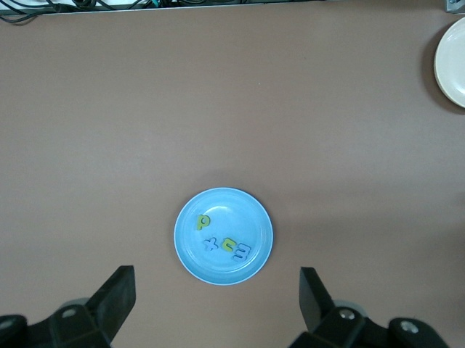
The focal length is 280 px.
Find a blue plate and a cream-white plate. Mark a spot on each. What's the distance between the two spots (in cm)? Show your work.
Blue plate: at (223, 228), depth ≈ 58.6 cm
Cream-white plate: at (449, 59), depth ≈ 57.8 cm
Gap across the image ≈ 58.4 cm
Depth gap = 58.6 - 57.8 = 0.8 cm
Straight-line distance = sqrt(gap across the image^2 + depth gap^2) = sqrt(58.4^2 + 0.8^2) = 58.4 cm
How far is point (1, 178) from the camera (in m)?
0.586
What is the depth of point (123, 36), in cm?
58.6
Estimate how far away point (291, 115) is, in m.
0.590
